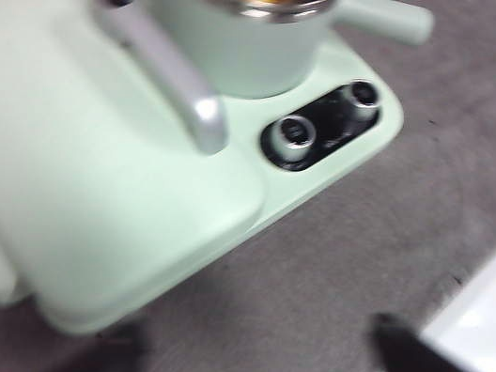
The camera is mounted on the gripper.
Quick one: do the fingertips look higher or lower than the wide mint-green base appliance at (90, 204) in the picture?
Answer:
In the picture, the fingertips appear lower than the wide mint-green base appliance at (90, 204).
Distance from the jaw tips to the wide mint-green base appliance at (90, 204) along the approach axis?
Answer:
Looks like 14.6 cm.
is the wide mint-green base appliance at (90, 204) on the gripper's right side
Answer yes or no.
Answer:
no
